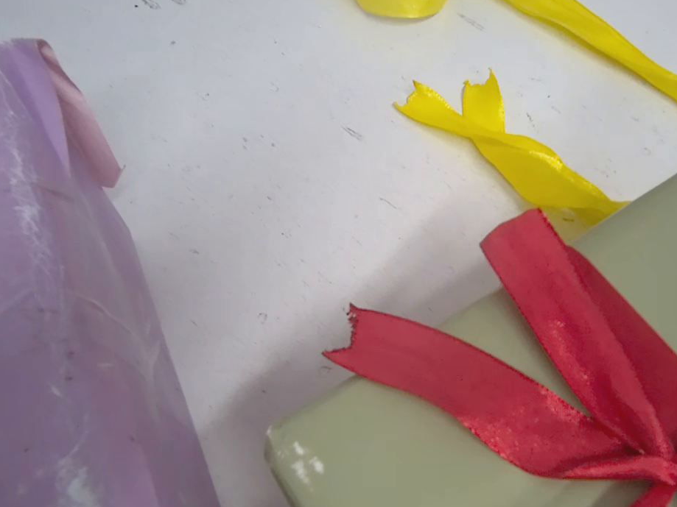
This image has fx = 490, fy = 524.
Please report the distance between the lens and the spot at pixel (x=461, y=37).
28.1 centimeters
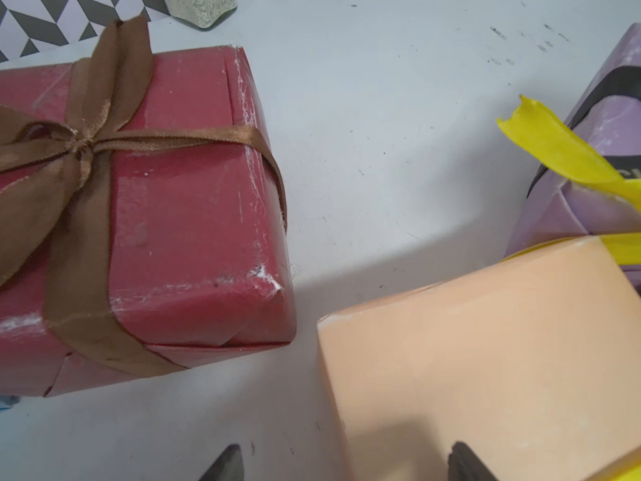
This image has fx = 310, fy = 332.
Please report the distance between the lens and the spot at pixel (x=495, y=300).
11.8 centimeters
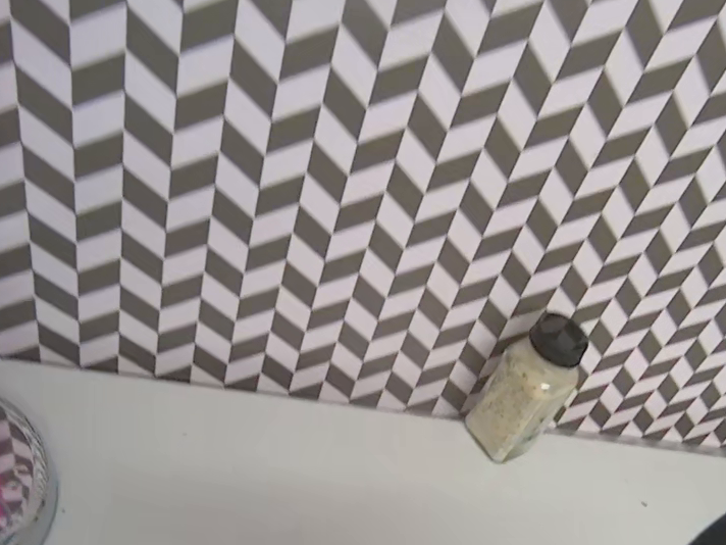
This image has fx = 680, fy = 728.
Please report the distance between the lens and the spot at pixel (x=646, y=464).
63.2 centimeters
